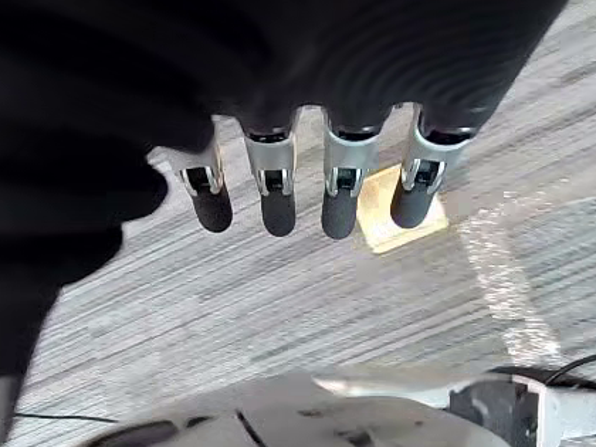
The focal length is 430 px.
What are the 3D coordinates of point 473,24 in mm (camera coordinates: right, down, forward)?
(25, -28, 64)

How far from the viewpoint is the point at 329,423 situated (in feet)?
0.429

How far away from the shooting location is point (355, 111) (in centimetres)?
9.1

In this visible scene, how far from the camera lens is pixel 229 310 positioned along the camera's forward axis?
0.651m

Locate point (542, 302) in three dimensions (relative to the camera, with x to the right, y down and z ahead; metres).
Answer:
(0.308, 0.099, 0.514)

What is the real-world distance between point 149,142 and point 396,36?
4.0 cm

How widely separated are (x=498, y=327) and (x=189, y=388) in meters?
0.456

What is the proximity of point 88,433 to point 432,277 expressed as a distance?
1.942 feet

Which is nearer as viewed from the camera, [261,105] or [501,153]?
[261,105]

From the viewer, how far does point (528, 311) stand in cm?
51.6

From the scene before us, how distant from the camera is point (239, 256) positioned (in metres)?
0.670

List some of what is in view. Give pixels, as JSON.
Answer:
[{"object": "brass floor plate", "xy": [378, 216]}]

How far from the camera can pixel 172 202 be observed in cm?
73.5

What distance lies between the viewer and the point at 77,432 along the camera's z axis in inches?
26.73

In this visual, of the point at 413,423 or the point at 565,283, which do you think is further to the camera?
the point at 565,283

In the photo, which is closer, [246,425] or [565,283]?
[246,425]

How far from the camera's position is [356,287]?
23.46 inches

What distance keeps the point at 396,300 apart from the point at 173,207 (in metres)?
0.397
